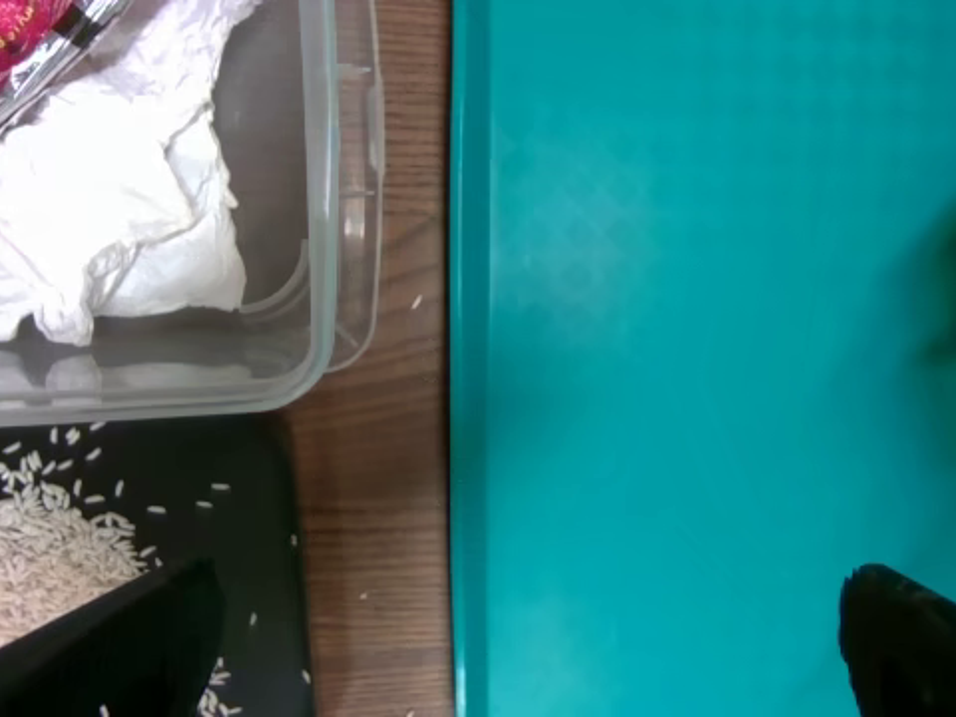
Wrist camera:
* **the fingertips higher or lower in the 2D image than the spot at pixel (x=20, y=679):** higher
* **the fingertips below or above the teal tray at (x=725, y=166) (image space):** below
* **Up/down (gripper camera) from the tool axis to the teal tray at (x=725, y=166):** up
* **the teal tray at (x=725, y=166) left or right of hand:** right
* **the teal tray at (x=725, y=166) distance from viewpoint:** 27.9 cm
